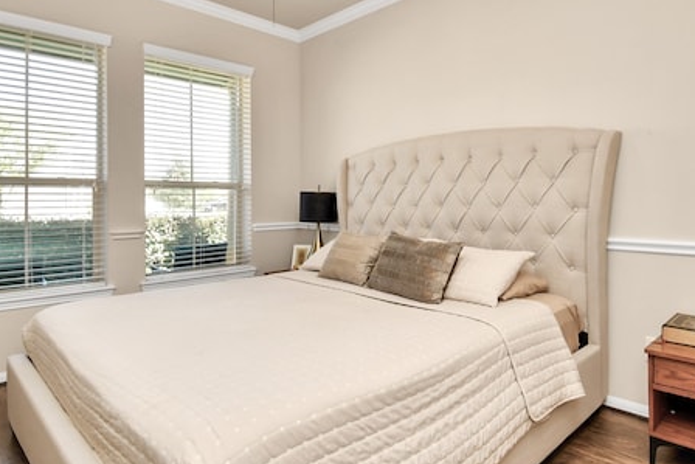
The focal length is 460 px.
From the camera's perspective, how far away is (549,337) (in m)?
2.12

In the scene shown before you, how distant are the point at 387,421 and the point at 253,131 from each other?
3.49 metres

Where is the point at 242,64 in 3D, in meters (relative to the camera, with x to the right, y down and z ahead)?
(-0.93, -1.52, 4.24)

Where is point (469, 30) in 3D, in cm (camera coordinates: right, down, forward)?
(85, -140, 308)

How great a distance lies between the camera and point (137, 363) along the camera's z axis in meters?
1.64

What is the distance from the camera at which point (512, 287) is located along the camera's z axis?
2388 mm

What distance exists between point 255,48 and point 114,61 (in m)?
1.23

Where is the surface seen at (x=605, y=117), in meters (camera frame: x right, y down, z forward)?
(1.44, -0.64, 2.43)

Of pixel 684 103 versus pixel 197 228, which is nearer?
pixel 684 103

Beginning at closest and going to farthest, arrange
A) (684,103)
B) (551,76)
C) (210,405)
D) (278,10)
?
(210,405), (684,103), (551,76), (278,10)

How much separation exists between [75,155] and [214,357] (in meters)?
2.55

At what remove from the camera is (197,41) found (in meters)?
3.96

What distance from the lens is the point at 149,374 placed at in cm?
154

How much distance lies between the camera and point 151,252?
3.88 meters

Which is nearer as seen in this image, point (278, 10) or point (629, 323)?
point (629, 323)

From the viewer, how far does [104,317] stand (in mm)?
2238

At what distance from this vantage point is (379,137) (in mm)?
3823

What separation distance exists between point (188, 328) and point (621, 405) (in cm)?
227

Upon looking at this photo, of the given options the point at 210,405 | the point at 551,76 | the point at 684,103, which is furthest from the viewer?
the point at 551,76

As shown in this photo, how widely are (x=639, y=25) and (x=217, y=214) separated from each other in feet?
11.4

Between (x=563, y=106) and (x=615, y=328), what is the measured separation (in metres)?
1.30

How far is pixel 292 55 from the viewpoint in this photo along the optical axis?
15.1 feet
